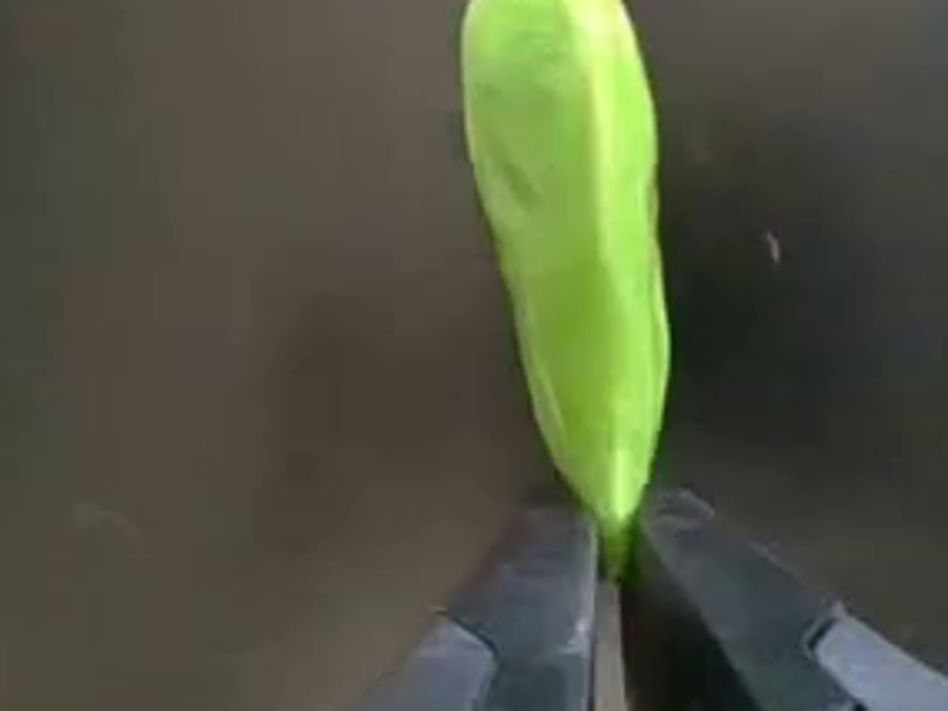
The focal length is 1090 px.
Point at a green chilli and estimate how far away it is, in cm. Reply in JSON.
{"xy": [562, 205], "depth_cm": 10.5}
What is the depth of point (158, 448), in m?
0.136
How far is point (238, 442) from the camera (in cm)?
13.4
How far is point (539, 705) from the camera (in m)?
0.063
